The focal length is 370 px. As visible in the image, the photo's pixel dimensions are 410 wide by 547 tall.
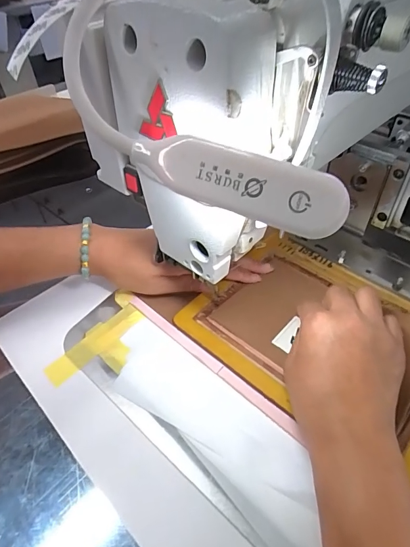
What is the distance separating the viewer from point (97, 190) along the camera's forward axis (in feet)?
2.063

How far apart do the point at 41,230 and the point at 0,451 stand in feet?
0.623

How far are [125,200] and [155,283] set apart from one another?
0.318 m

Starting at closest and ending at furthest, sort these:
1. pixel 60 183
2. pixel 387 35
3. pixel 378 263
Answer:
1. pixel 387 35
2. pixel 378 263
3. pixel 60 183

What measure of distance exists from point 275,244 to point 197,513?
0.913ft

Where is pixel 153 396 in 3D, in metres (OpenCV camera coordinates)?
(-0.043, 0.102, 0.306)

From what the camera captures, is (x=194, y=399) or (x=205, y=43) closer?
(x=205, y=43)

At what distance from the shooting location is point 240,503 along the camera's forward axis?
0.255 meters

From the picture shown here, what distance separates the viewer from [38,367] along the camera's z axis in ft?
1.084

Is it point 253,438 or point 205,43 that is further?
point 253,438

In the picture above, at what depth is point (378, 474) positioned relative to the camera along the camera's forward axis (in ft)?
0.691

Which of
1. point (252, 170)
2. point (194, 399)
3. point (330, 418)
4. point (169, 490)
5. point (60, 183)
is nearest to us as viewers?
point (252, 170)

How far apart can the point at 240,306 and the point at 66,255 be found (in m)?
0.175

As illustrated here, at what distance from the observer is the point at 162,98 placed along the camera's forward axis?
19.9 cm

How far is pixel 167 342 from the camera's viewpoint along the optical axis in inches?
13.53

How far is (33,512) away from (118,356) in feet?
0.420

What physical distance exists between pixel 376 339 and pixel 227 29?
0.213 meters

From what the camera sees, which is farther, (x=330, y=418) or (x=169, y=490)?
(x=169, y=490)

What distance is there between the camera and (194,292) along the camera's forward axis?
38.2 centimetres

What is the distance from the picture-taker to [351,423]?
23.2cm

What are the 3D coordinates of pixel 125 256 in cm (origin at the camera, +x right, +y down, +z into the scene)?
(-7.8, -1.6, 35.7)

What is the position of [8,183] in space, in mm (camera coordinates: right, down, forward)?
(-306, -139, 572)

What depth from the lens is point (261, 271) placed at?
39.6 cm
